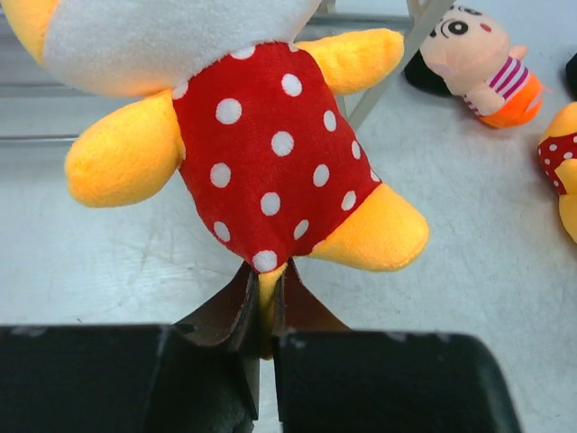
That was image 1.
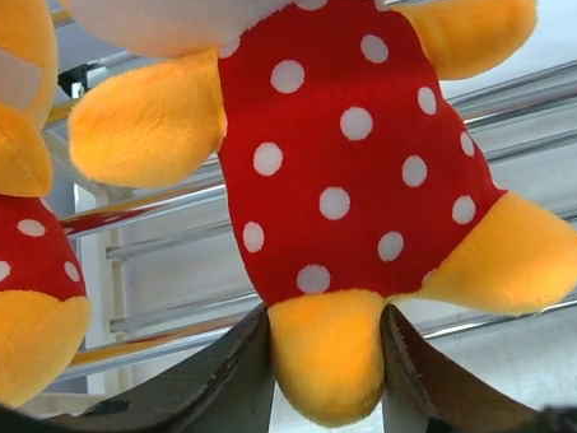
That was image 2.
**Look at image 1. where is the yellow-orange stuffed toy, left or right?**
right

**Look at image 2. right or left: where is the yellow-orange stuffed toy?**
left

